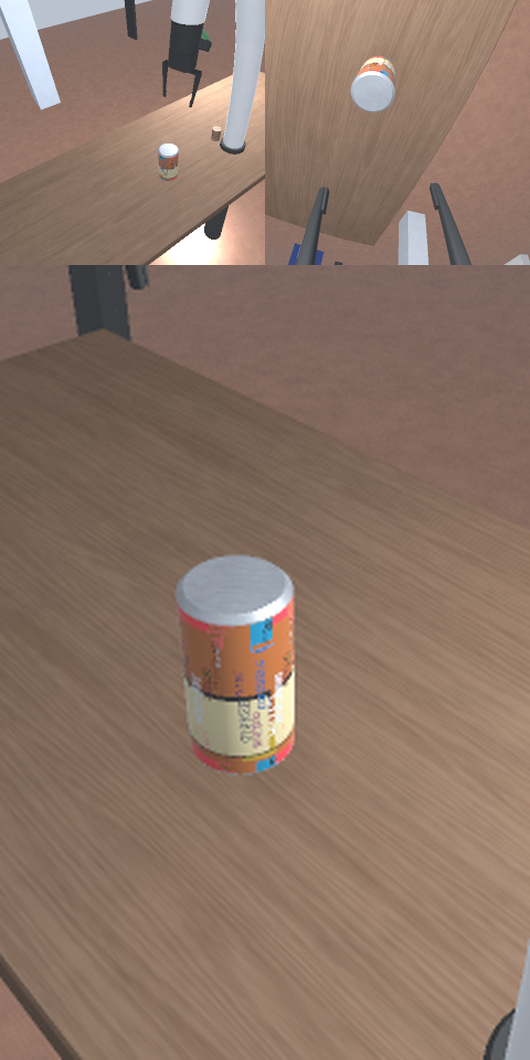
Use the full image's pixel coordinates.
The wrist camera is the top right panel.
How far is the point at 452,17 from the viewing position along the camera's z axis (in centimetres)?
34.9

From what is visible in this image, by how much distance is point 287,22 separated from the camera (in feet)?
1.12

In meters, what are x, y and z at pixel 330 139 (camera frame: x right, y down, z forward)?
(-0.162, 0.015, 0.493)

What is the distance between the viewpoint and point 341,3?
33.3cm

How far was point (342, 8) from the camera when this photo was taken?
1.109 feet

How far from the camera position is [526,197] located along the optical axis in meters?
1.58

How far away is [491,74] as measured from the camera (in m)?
1.04

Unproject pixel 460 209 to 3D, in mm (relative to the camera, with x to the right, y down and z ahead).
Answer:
(546, 635, 1639)

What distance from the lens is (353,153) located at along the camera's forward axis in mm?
516

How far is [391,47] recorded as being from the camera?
0.38 meters

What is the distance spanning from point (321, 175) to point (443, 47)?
1.483 feet

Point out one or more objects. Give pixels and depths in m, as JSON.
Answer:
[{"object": "can", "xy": [374, 84], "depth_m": 0.297}]
